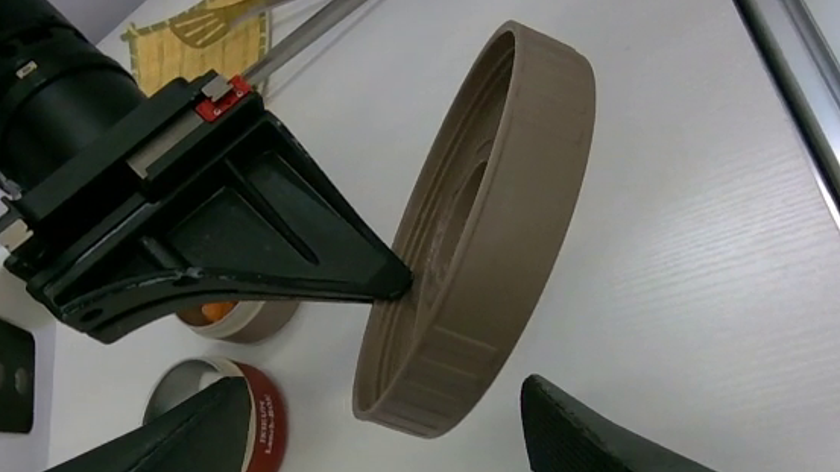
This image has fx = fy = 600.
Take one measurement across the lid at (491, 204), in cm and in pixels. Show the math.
Physical size ≈ 9.9 cm
Edges: (401, 432), (557, 41)
Size in pixels = sqrt((557 - 401)^2 + (432 - 41)^2) = 421 px
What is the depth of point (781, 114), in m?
0.31
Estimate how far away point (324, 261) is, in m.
0.21
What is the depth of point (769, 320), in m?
0.29
